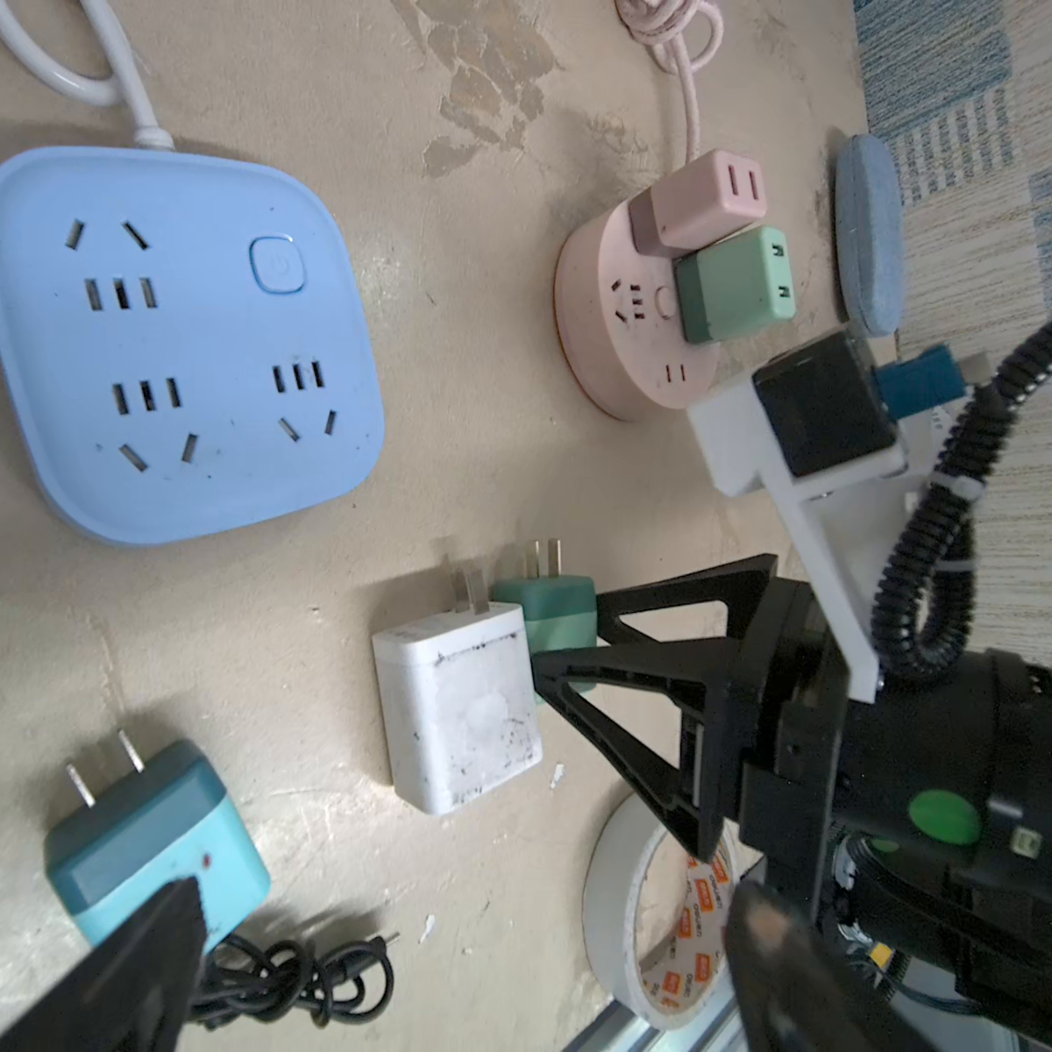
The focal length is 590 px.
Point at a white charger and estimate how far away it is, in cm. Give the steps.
Pixel: (455, 673)
Endpoints: (382, 702), (532, 679)
Size in the image = √((532 - 382)² + (702 - 679)²) = 152 px
Physical size ≈ 5.6 cm
Depth = focal length × physical size / size in the image = 590 × 5.6 / 152 = 21.7 cm
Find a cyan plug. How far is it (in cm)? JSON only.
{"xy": [162, 827], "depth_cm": 15.2}
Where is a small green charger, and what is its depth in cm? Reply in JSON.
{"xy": [560, 600], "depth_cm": 24.1}
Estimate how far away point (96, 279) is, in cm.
14.8
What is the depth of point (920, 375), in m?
0.150
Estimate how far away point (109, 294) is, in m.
0.150
